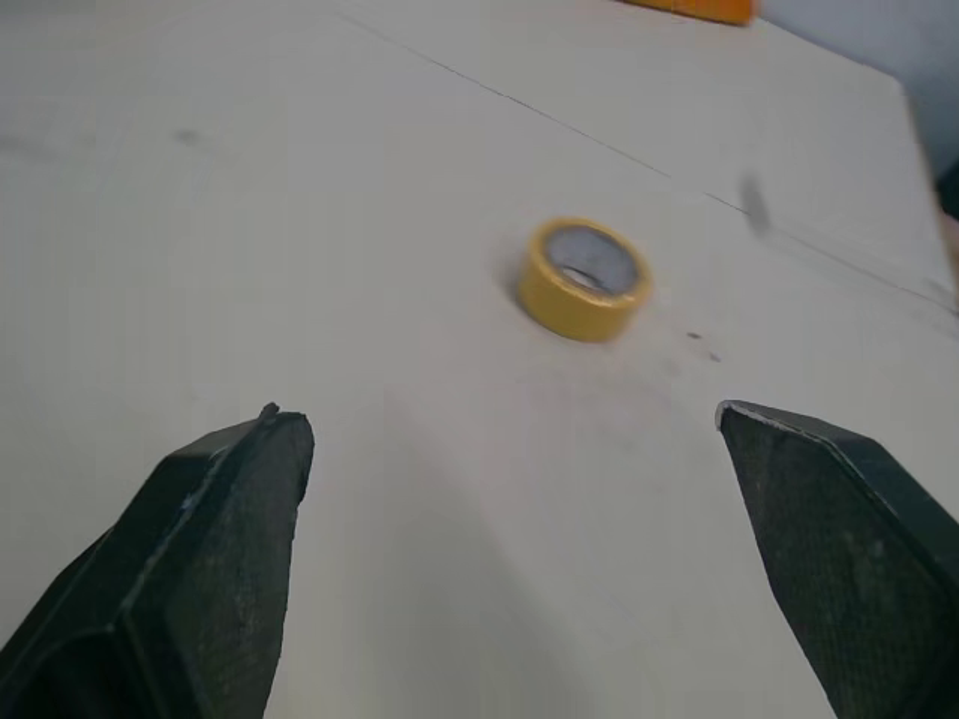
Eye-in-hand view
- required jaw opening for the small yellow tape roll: 0.042 m
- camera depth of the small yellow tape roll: 0.207 m
